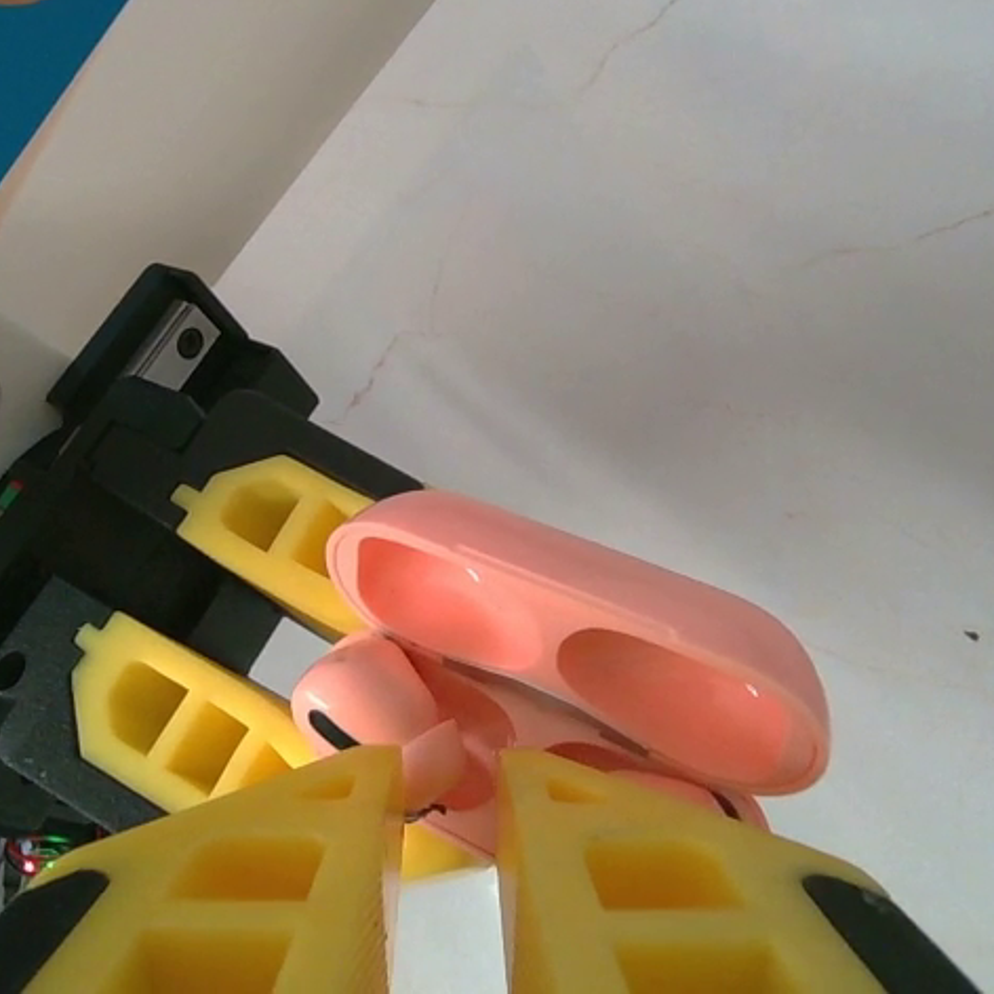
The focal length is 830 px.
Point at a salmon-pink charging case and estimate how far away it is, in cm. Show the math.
Pixel: (550, 641)
Edge pixels: (365, 634), (794, 791)
Size in pixels = √((794 − 365)² + (791 − 634)²) = 457 px
Physical size ≈ 5.3 cm
Depth = focal length × physical size ÷ size in pixels = 830 × 5.3 ÷ 457 = 9.6 cm
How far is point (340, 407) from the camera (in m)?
0.456
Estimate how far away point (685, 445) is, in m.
0.325
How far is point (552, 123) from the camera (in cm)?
43.8
